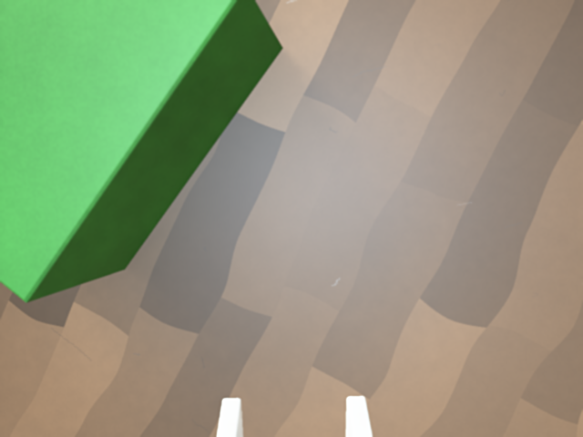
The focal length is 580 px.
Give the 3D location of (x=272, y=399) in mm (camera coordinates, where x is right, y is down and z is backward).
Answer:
(-6, 55, -176)

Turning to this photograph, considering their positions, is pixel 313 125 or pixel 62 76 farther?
pixel 313 125

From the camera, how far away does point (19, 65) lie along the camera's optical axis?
0.406 feet

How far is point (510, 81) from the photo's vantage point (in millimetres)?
163

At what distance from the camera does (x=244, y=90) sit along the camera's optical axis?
0.164 m

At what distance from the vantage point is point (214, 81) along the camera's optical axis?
0.452 ft

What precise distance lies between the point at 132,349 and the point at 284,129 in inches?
3.25

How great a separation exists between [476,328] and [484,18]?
0.288 feet

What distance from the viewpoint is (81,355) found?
18.3cm

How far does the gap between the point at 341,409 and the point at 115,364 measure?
2.81 inches

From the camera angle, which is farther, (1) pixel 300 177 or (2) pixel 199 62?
(1) pixel 300 177

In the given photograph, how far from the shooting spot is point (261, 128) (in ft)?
0.565

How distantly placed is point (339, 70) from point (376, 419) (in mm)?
103

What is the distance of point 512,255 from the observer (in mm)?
165

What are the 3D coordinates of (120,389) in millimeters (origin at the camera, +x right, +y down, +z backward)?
(-54, 54, -182)

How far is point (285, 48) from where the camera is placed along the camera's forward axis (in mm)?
170
